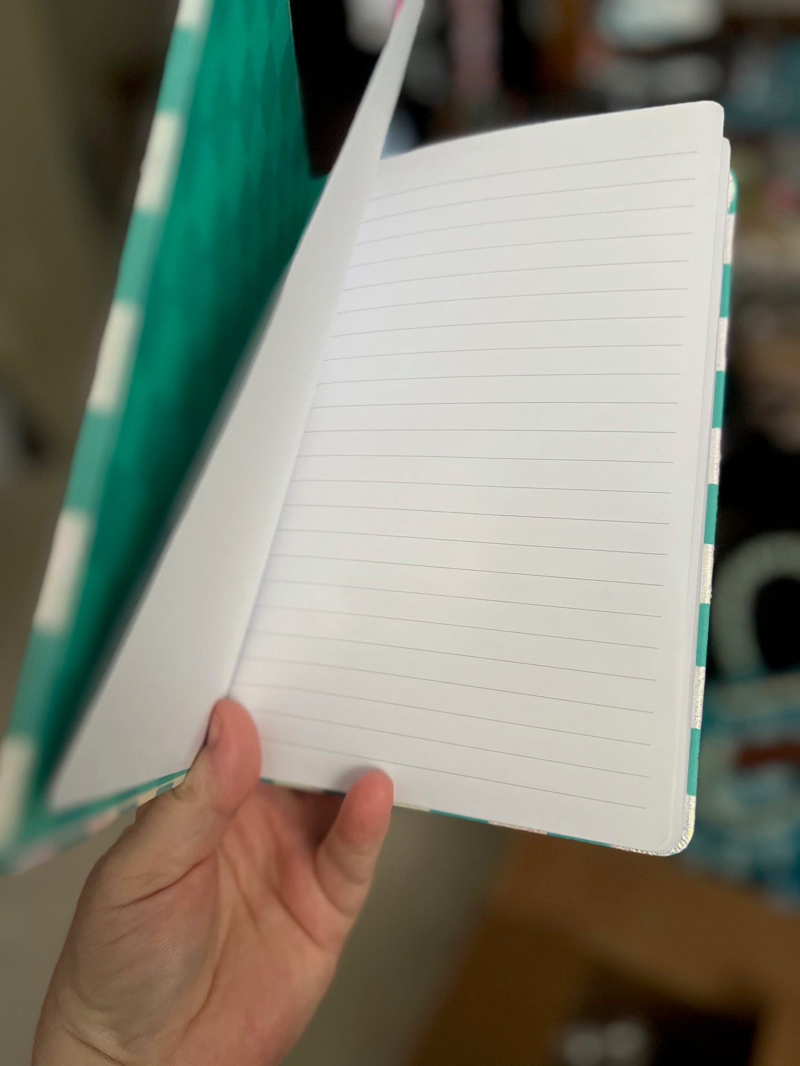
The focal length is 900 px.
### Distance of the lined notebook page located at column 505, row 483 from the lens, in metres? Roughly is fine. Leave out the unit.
0.25

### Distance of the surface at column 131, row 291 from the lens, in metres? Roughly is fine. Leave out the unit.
0.19

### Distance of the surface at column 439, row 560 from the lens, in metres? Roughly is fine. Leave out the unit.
0.26

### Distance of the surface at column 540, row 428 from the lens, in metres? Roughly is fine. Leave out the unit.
0.25

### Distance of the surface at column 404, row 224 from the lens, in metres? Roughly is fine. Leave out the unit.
0.28

